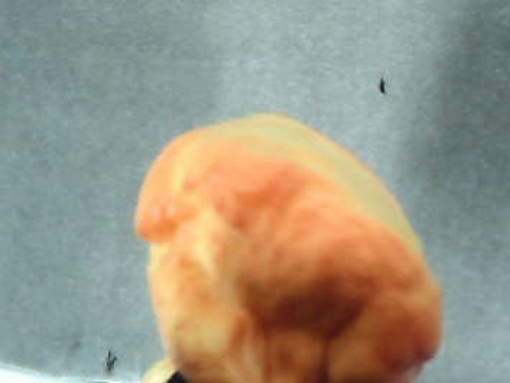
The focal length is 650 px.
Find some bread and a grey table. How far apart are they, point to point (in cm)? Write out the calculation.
Bread: at (282, 273), depth: about 8.6 cm
Grey table: at (9, 55), depth: about 29.3 cm
Difference in the image plane: about 13.6 cm
Depth difference = 29.3 - 8.6 = 20.7 cm
Distance = sqrt(difference in the image plane^2 + depth difference^2) = sqrt(13.6^2 + 20.7^2) = 24.8 cm
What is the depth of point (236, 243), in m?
0.088
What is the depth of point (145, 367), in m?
0.276
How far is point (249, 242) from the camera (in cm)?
8.8
